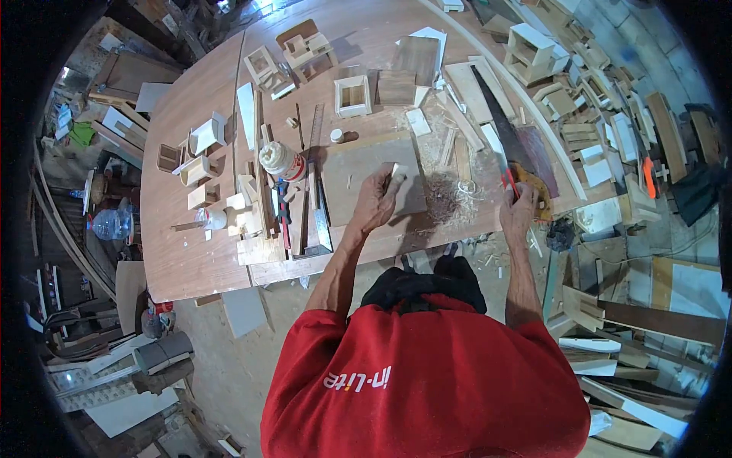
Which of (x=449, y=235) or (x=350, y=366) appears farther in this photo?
(x=449, y=235)

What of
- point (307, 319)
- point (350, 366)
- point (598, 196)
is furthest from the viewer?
point (598, 196)

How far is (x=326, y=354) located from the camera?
0.27m

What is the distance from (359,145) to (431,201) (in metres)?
0.23

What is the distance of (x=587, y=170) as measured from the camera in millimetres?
436

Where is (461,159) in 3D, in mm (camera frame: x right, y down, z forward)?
(211, -197, 546)

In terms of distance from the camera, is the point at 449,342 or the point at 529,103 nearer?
the point at 449,342

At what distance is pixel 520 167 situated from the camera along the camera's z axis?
0.49 m

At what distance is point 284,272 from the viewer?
1.983ft

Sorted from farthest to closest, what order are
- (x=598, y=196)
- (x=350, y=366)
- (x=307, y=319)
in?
(x=598, y=196) > (x=307, y=319) > (x=350, y=366)

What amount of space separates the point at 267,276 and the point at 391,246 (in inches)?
14.32

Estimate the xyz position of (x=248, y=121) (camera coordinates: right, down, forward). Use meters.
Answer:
(-0.435, -0.383, 0.624)

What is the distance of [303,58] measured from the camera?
51.1 centimetres

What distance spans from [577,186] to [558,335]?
1.28 m

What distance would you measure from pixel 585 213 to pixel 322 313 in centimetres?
76.3

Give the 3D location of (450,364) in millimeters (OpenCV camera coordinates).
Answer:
(77, 137, 219)

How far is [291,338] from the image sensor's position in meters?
0.33

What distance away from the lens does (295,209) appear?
598mm

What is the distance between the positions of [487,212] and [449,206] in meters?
0.10

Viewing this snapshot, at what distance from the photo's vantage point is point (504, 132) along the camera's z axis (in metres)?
0.50

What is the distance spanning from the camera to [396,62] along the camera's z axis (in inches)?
21.93

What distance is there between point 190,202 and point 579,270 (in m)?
2.21

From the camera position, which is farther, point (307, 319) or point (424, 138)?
point (424, 138)
